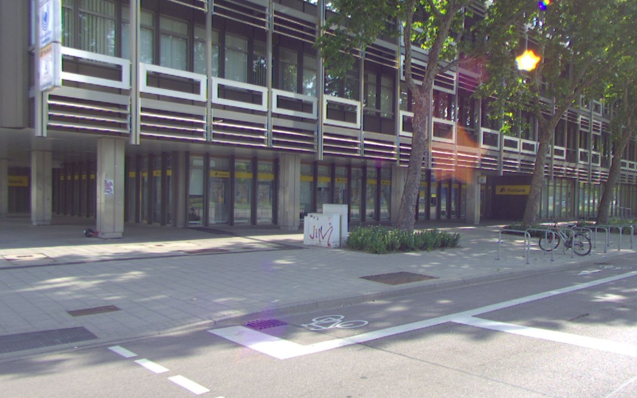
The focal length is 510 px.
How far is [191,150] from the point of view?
829 inches

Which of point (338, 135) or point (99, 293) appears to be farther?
point (338, 135)

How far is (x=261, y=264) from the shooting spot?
37.1ft

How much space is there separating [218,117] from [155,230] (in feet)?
15.0

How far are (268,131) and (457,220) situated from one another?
17.0 m

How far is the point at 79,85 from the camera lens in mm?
15041

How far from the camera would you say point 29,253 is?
12.3m

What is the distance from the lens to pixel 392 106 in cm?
2548

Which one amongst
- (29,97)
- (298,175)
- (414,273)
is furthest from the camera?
(298,175)

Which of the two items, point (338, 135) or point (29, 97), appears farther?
point (338, 135)

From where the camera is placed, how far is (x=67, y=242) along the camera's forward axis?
14.6 m

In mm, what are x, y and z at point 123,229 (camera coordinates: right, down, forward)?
(-7189, 1088, 18917)

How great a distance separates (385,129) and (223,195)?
8334mm

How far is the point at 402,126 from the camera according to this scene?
23786mm

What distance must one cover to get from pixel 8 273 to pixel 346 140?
15495mm

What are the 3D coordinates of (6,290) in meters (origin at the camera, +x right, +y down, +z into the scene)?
(-4.96, 1.40, 8.15)

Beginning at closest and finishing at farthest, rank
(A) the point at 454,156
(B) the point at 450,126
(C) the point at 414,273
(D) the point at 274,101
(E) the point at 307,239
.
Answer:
(C) the point at 414,273 → (E) the point at 307,239 → (D) the point at 274,101 → (A) the point at 454,156 → (B) the point at 450,126

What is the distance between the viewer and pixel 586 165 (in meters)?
39.8

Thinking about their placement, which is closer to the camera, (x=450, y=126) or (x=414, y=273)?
(x=414, y=273)

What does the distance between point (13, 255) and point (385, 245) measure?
31.1 feet

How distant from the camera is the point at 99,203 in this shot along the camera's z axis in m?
16.1

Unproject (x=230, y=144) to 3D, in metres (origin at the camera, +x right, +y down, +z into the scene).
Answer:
(-3.19, -1.90, 18.60)

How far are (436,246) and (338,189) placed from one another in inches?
551
